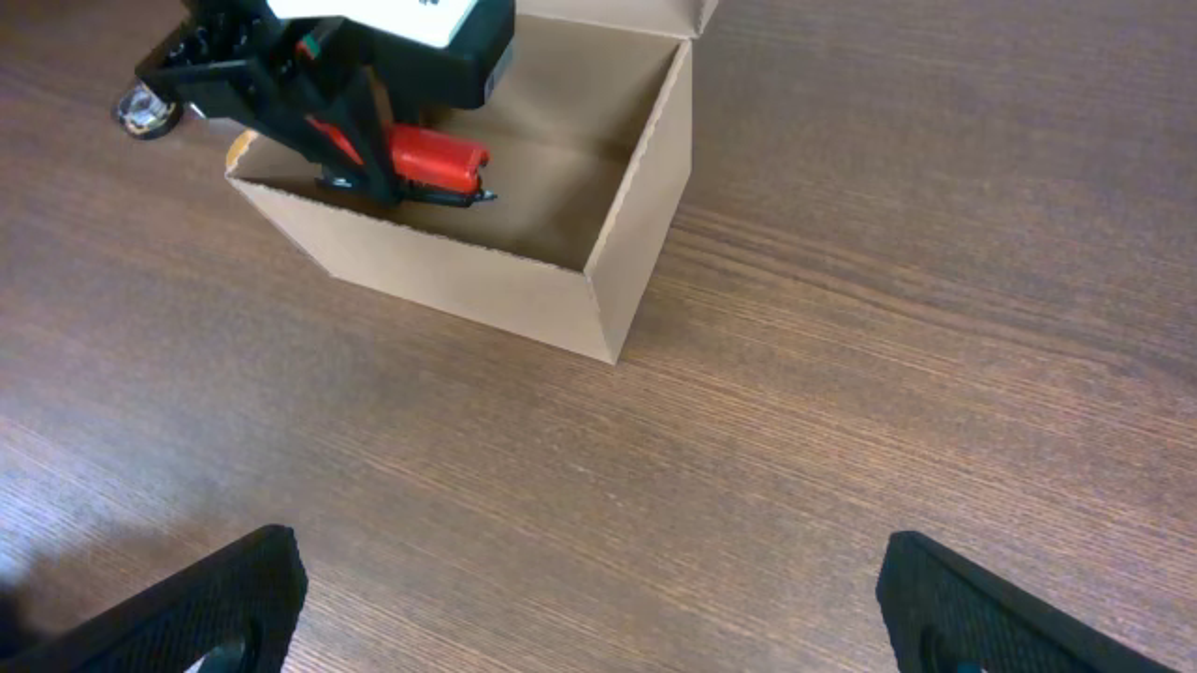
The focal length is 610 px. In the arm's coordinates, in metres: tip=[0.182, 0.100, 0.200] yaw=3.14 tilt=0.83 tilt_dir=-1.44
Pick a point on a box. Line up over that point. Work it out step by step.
Box: at (567, 114)
Where the gripper would land: (656, 577)
Error right in the picture ≈ -0.043 m
Error up in the picture ≈ 0.258 m
Picture right, in the arm's axes = (cos(yaw), sin(yaw)) = (cos(3.14), sin(3.14)) = (-1.000, 0.002)
Picture up, in the arm's axes = (-sin(yaw), cos(yaw)) = (-0.002, -1.000)
Move = error right × picture right + error up × picture up = -0.043 × (-1.000, 0.002) + 0.258 × (-0.002, -1.000) = (0.042, -0.258) m
Target = tip + move = (0.182, 0.100) + (0.042, -0.258) = (0.224, -0.158) m
Length of the move = √(0.042² + (-0.258)²) = 0.261 m
Lined up to begin with (within 0.02 m)? 0.261 ≥ 0.02, so no
